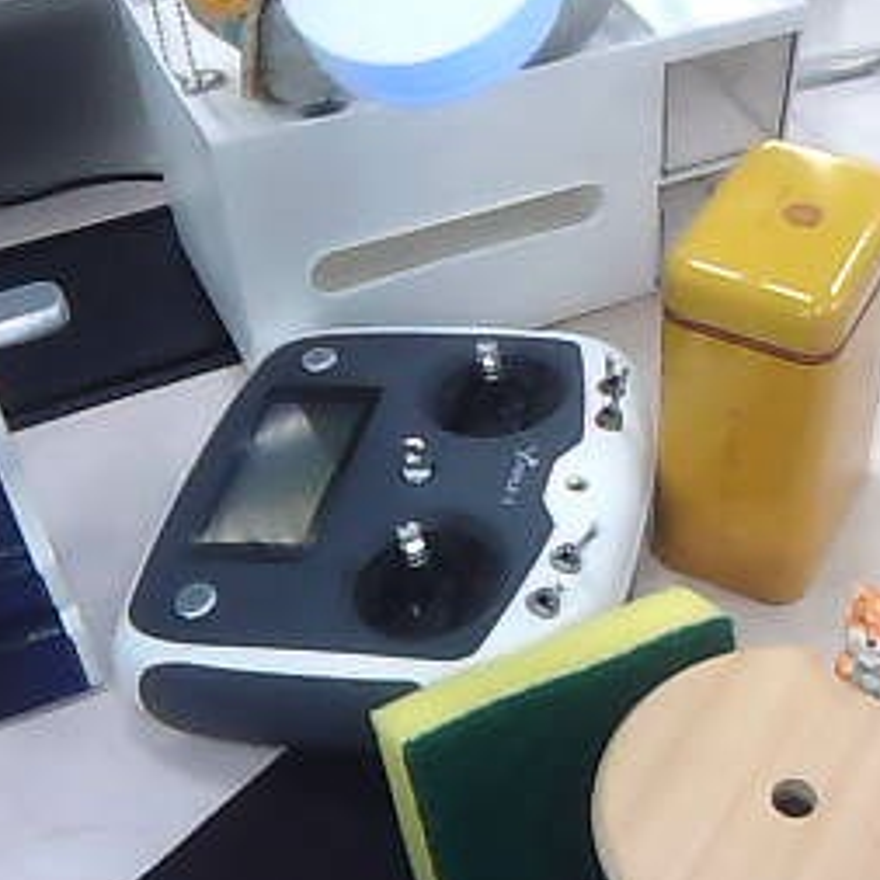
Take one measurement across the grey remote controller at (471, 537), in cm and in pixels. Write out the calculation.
Actual size ≈ 16.1 cm
Opposite edges: (154, 537), (645, 537)
Apparent size = 645 - 154 = 491 px
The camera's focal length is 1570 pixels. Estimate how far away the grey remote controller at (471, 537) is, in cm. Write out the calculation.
Distance from the camera = focal length · actual size / apparent size = 1570 · 16.1 / 491 = 51.5 cm
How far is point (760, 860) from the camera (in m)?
0.393
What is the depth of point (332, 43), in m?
0.364
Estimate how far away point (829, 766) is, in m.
0.413
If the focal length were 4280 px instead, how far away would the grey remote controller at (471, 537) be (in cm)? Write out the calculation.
Distance from the camera = focal length · actual size / apparent size = 4280 · 16.1 / 491 = 140.3 cm
